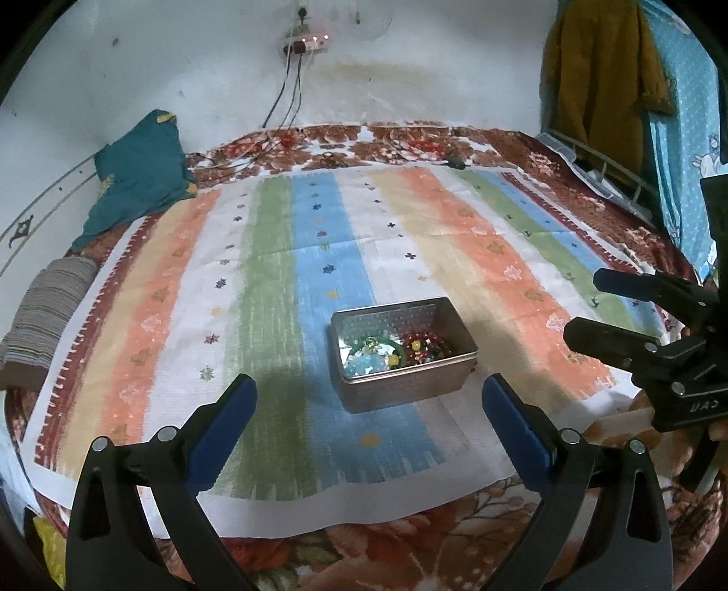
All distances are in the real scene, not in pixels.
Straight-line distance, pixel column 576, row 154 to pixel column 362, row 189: 109cm.
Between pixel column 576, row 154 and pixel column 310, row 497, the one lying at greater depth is pixel column 576, row 154.
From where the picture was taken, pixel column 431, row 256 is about 49cm away.
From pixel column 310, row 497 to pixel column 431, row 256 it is 41cm.
